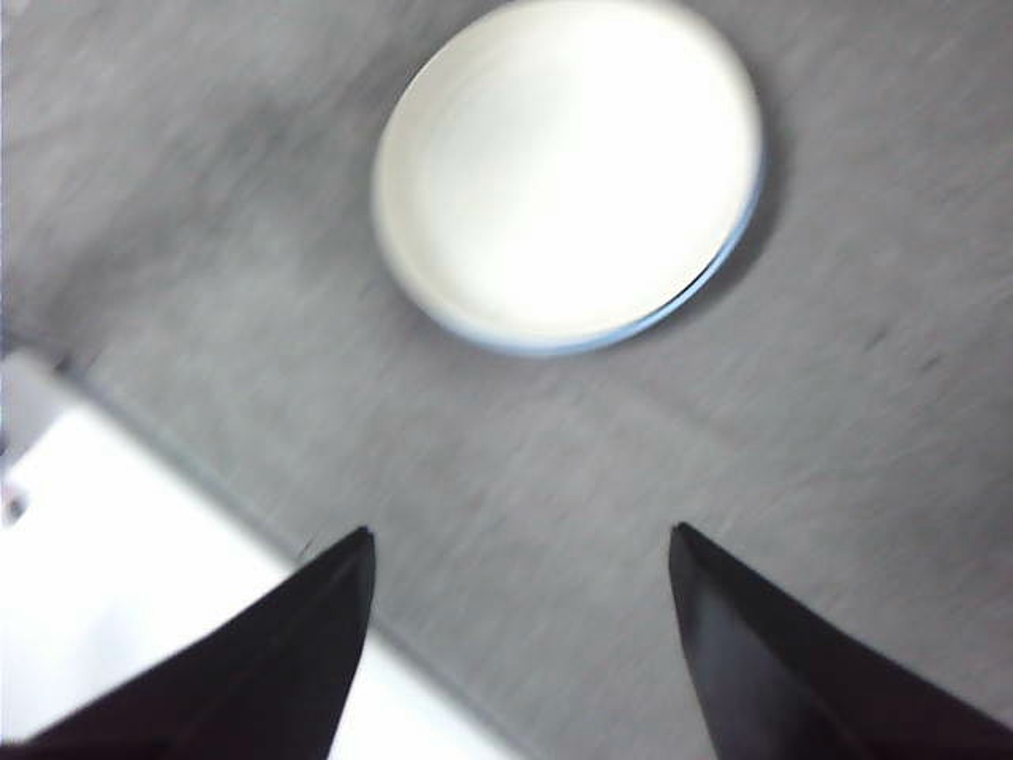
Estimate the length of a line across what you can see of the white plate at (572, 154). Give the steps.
Physical size: about 21.8 cm
Edges: (374, 175), (758, 175)
Apparent size = 758 - 374 = 384 px
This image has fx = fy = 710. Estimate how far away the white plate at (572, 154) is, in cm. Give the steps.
Distance from the camera = focal length * physical size / apparent size = 710 * 21.8 / 384 = 40.3 cm
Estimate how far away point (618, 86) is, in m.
0.40
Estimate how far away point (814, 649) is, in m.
0.08
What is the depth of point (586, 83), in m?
0.41
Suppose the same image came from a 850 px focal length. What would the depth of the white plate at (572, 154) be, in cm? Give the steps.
Distance from the camera = focal length * physical size / apparent size = 850 * 21.8 / 384 = 48.3 cm
